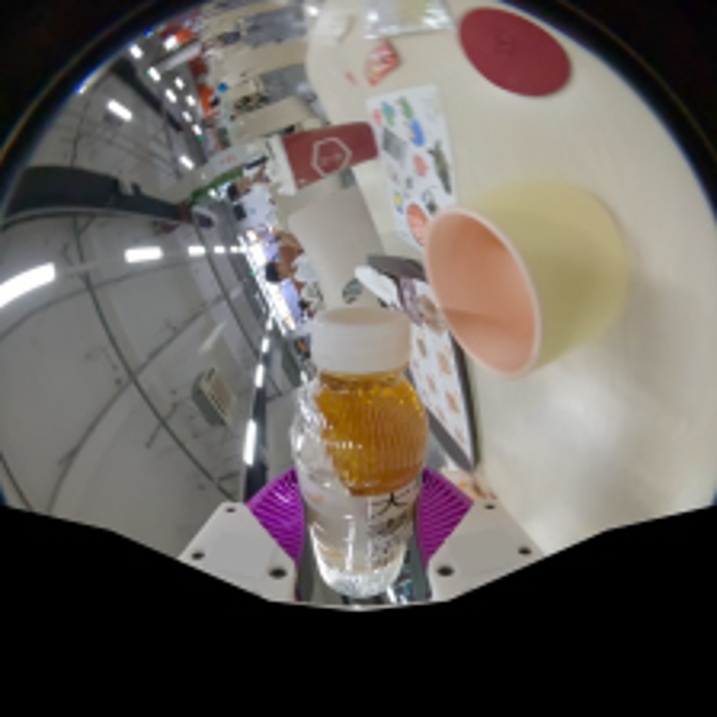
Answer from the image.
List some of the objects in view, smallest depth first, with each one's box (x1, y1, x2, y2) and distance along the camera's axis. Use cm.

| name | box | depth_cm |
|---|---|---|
| yellow cup | [426, 179, 627, 378] | 8.1 |
| sticker sheet | [368, 86, 458, 250] | 20.3 |
| sticker sheet | [400, 278, 474, 464] | 47.5 |

